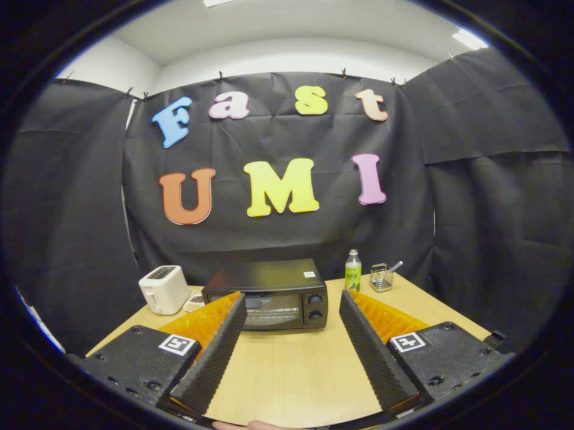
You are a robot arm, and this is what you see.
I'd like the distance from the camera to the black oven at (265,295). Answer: I'd estimate 45.8 cm.
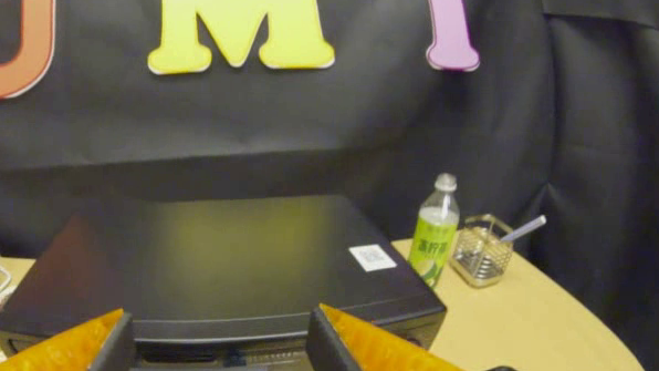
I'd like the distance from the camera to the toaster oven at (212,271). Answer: I'd estimate 26.1 cm.
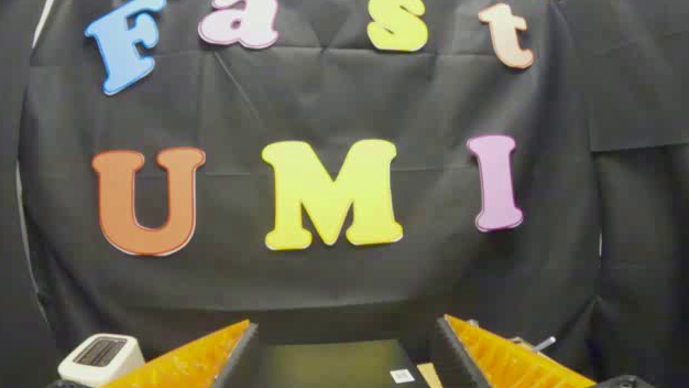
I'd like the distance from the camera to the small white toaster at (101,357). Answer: I'd estimate 50.1 cm.
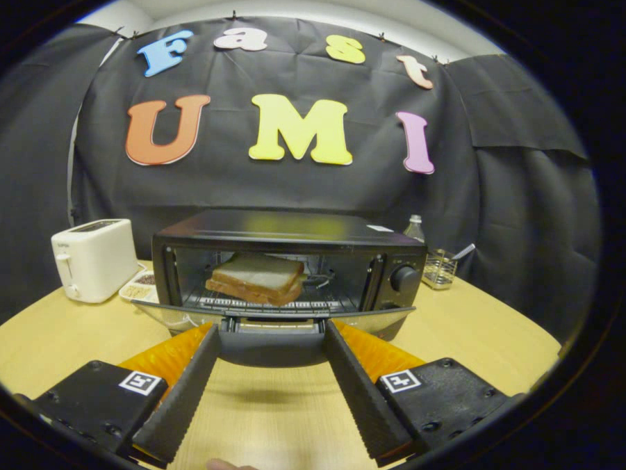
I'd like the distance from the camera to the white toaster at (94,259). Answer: I'd estimate 27.2 cm.
